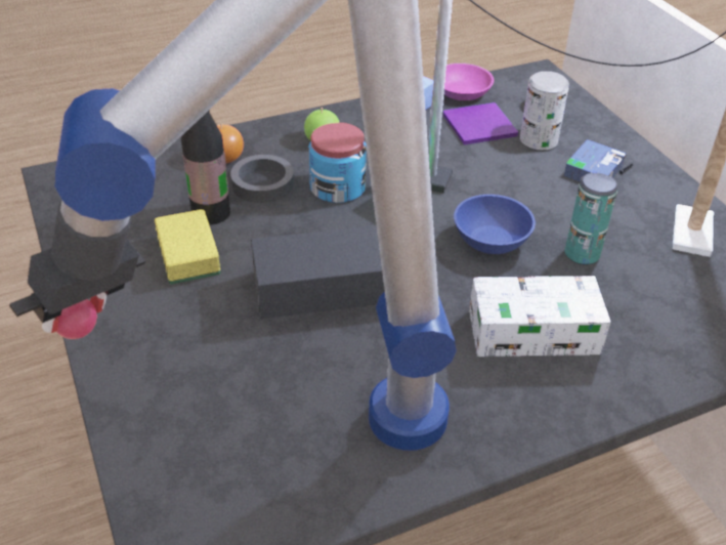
Please report the distance between the lens and the jar near x=337, y=162. Around 51.8 inches
closer to camera: the ball near x=77, y=320 or the can near x=544, y=111? The ball
How far is the jar near x=337, y=162 located from pixel x=377, y=265? Around 8.9 inches
What is the distance between the camera and pixel x=478, y=72? Around 64.9 inches
Relative to the camera, is the tile near x=479, y=123 farther off than pixel x=389, y=306? Yes
What depth does the camera see pixel x=377, y=265 at? Around 46.0 inches
Roughly how much farther back than pixel x=423, y=416 is pixel x=485, y=234? Around 11.9 inches
